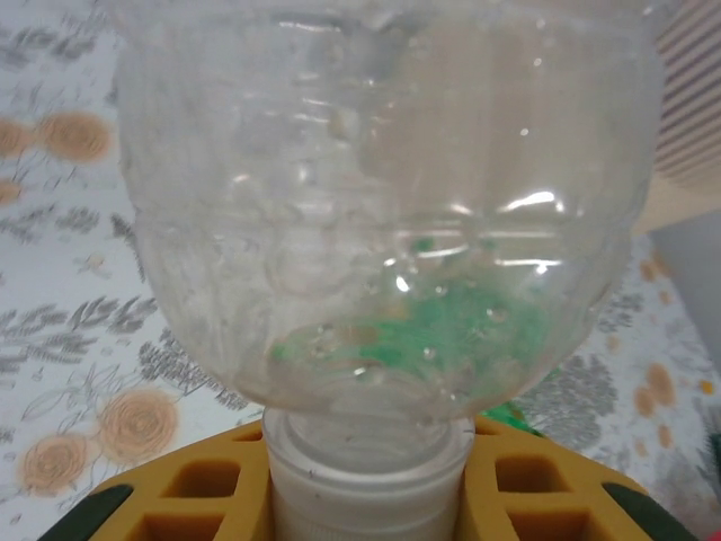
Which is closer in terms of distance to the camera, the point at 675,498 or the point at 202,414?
the point at 202,414

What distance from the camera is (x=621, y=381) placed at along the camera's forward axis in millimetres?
452

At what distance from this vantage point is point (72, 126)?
29.7 cm

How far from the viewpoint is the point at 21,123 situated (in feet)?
0.929

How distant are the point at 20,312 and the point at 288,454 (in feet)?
0.847

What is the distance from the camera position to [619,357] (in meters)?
0.463

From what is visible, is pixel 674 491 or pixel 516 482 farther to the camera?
pixel 674 491

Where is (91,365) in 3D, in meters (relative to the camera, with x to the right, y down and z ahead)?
(-0.153, 0.055, 0.254)

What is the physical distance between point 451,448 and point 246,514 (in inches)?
1.21

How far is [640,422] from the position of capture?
17.46 inches

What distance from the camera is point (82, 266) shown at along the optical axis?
10.64 inches

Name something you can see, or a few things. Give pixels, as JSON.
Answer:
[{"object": "clear bottle", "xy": [383, 214]}]

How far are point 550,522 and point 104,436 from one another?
0.257 metres

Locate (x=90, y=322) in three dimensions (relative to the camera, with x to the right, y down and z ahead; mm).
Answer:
(-158, 31, 262)

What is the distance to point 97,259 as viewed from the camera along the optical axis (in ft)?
0.903

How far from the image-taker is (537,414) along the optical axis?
1.271 ft

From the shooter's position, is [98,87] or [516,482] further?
[98,87]

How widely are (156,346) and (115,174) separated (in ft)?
0.400
